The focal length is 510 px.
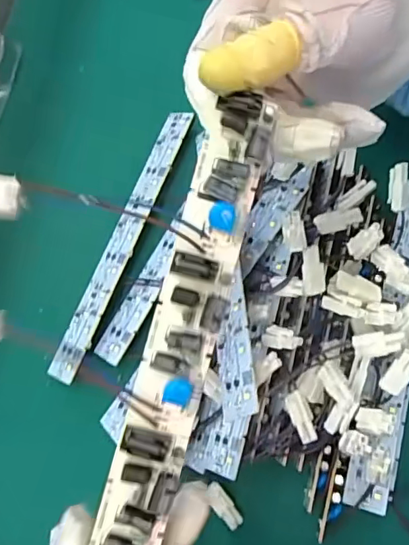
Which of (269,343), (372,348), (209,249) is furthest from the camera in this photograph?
(269,343)

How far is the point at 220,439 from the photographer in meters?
0.293

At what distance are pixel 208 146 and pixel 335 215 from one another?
125 millimetres

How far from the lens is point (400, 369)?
0.241 metres

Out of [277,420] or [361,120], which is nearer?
[361,120]

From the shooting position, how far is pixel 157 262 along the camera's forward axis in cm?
33.6

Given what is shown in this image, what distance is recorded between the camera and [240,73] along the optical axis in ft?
0.587

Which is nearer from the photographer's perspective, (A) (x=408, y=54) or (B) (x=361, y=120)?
(B) (x=361, y=120)

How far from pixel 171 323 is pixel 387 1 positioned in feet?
0.503

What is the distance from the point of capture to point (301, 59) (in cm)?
18.9

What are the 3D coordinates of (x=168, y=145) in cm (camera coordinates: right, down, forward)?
(-2.4, -8.7, 34.6)

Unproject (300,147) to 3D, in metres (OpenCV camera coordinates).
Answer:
(0.038, -0.049, 0.196)

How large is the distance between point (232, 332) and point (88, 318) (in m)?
0.101

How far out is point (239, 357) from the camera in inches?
10.47

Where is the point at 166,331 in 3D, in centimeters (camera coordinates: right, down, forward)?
(-1.3, 2.1, 18.8)

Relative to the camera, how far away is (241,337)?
0.268 meters

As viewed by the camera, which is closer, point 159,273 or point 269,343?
point 269,343

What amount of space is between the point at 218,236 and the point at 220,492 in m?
0.177

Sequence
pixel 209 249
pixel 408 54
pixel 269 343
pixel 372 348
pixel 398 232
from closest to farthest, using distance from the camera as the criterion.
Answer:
1. pixel 209 249
2. pixel 408 54
3. pixel 372 348
4. pixel 269 343
5. pixel 398 232

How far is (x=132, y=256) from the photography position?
335 mm

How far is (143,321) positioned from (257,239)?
87mm

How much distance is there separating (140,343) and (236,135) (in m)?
0.173

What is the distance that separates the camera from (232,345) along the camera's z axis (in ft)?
0.894
